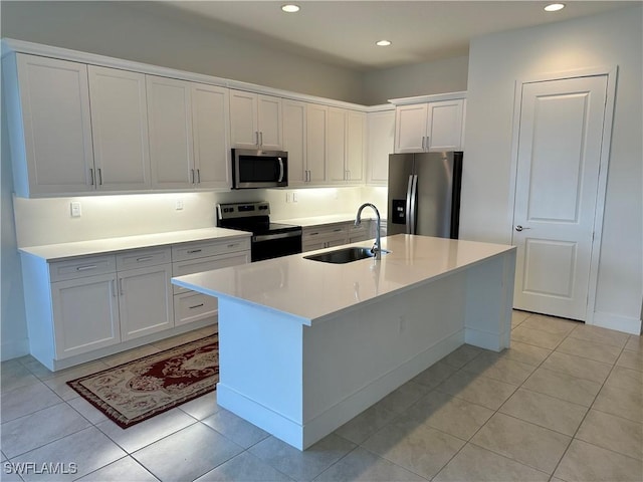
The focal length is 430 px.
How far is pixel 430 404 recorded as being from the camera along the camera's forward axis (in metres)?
2.67

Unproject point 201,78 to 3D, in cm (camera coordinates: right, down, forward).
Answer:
(-110, -149, 392)

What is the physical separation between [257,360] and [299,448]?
498 mm

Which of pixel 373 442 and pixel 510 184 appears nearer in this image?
pixel 373 442

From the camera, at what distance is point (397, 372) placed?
2871mm

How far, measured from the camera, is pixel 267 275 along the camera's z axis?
8.01ft

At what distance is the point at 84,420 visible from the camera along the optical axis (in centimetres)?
249

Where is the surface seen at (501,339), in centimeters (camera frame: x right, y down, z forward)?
(148, 81, 353)

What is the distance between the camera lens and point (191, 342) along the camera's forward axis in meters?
3.63

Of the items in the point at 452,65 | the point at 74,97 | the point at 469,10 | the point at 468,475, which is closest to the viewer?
the point at 468,475

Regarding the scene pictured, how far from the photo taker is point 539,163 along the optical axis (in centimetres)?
427

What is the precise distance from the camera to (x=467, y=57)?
5.29m

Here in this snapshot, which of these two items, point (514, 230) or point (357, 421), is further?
point (514, 230)

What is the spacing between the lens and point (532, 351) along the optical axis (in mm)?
3500

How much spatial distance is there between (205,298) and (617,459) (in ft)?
10.3

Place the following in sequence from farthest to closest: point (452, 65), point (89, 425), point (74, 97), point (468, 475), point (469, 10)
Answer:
1. point (452, 65)
2. point (469, 10)
3. point (74, 97)
4. point (89, 425)
5. point (468, 475)

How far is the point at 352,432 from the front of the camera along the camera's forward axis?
2.37 m

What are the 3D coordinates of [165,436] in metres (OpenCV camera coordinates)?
(-0.85, 1.06, 2.33)

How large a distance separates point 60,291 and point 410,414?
8.18 feet

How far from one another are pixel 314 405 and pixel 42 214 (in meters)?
2.64

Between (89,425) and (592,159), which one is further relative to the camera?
(592,159)

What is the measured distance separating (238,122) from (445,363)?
2.95 m

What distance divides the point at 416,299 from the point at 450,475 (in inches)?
47.8
